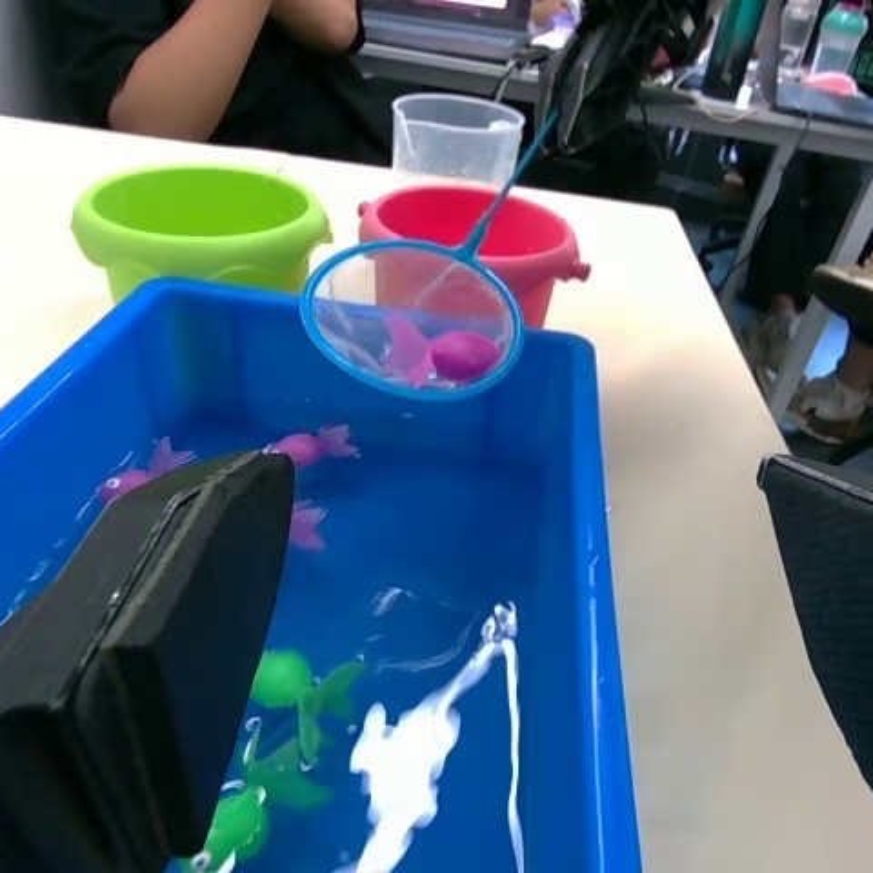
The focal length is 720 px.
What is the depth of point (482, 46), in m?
1.138
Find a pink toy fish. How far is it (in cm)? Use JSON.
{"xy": [337, 444], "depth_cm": 32.3}
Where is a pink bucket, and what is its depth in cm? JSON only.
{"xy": [446, 219], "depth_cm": 40.6}
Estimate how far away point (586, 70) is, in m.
0.311
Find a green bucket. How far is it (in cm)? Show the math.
Pixel: (268, 235)
Edge pixels: (75, 237), (328, 224)
Size in pixels = sqrt((328 - 75)^2 + (237 - 224)^2) = 253 px
Real size: about 11.0 cm
Depth = focal length * real size / size in pixels = 720 * 11.0 / 253 = 31.3 cm
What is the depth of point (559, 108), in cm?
33.2
